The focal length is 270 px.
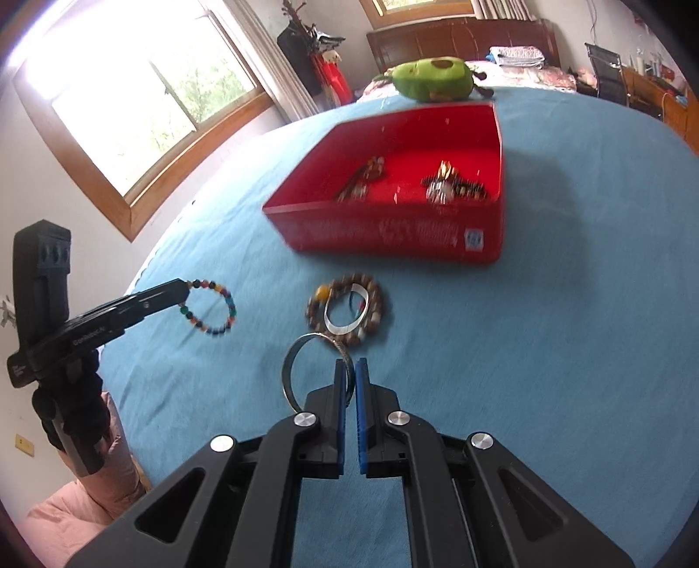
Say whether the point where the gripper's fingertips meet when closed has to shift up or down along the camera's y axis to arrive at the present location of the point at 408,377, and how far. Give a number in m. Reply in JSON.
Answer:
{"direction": "down", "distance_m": 0.023}

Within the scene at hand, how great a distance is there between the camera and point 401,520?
13.2 centimetres

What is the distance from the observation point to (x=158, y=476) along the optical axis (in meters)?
0.217

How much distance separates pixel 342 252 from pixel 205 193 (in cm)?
65.4

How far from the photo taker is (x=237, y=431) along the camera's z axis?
21.9 cm

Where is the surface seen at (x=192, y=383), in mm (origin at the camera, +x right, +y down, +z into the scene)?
(-191, 105, 276)

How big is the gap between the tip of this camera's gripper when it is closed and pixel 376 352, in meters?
0.085

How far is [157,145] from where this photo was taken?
1.108m

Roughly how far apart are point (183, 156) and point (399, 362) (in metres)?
1.698

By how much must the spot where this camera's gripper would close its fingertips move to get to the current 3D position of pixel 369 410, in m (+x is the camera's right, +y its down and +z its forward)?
(0.006, 0.002, -0.044)

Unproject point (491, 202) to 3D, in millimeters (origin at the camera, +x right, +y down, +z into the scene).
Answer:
(100, -67, 161)

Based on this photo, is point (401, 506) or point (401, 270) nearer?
point (401, 506)

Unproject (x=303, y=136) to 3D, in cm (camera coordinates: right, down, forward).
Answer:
(-12.2, -42.7, 61.4)

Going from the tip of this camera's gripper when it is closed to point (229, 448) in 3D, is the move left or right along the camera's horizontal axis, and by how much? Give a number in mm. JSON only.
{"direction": "left", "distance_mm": 35}

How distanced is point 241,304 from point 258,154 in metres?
0.600

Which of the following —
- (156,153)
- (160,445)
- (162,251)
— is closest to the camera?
(160,445)

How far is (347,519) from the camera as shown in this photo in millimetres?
144

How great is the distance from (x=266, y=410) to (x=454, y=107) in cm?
42.7

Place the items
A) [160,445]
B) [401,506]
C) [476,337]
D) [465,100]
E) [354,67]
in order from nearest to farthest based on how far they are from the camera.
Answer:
1. [401,506]
2. [476,337]
3. [160,445]
4. [465,100]
5. [354,67]

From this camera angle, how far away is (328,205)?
232 millimetres

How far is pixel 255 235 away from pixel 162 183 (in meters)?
1.299

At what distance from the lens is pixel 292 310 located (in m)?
0.272

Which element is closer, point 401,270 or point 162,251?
point 401,270

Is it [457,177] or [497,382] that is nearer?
[497,382]

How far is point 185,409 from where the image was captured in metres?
0.259

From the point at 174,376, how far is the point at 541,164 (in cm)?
55.7

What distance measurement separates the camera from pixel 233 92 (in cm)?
144.3
